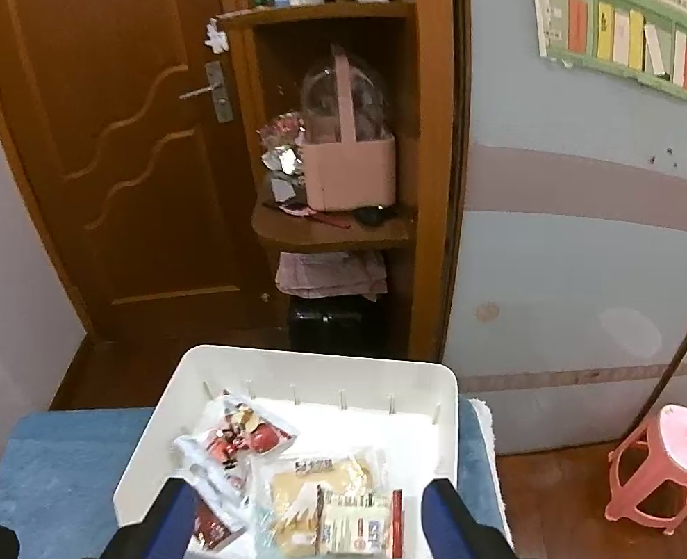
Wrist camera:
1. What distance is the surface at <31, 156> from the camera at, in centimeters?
114.3
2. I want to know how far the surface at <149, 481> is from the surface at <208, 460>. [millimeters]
69
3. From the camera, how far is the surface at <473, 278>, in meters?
0.768
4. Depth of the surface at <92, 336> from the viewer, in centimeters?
158.6
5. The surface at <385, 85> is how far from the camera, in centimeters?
73.1
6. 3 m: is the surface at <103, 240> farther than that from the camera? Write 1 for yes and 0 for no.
0
